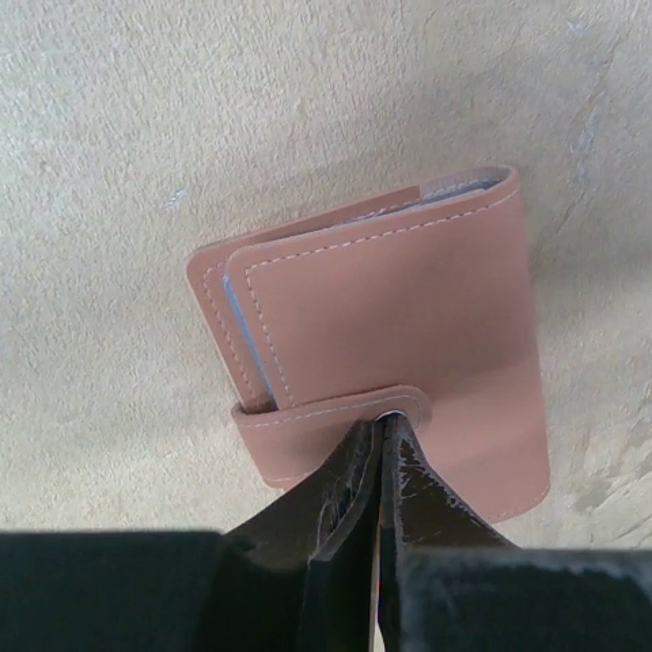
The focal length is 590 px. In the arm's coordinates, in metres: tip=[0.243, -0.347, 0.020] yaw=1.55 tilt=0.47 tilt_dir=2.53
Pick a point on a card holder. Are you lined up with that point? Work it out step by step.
Card holder: at (367, 299)
Where the gripper would land: (366, 389)
Error right in the image ~ -0.003 m
Error up in the image ~ 0.034 m
Image right, in the arm's axes = (cos(yaw), sin(yaw)) = (cos(1.55), sin(1.55)) = (0.021, 1.000)
Image up, in the arm's axes = (-sin(yaw), cos(yaw)) = (-1.000, 0.021)
Move = error right * image right + error up * image up = -0.003 * (0.021, 1.000) + 0.034 * (-1.000, 0.021) = (-0.034, -0.002) m
Goal = tip + move = (0.243, -0.347) + (-0.034, -0.002) = (0.209, -0.349) m
Length of the move = sqrt((-0.034)**2 + (-0.002)**2) = 0.034 m
Lined up (within 0.02 m)? 0.034 >= 0.02, so no
